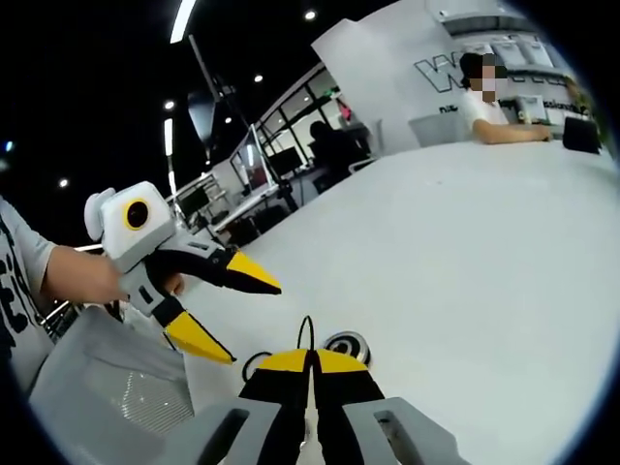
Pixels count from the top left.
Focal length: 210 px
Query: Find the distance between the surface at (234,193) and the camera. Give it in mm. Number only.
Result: 4327
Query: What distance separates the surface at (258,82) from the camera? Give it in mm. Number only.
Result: 2436
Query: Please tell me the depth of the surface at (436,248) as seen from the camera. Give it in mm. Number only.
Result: 221
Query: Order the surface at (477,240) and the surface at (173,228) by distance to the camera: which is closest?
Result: surface at (173,228)
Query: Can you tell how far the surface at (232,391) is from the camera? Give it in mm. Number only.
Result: 163
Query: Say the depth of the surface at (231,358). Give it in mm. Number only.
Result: 117
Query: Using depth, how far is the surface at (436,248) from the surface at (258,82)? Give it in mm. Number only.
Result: 3580
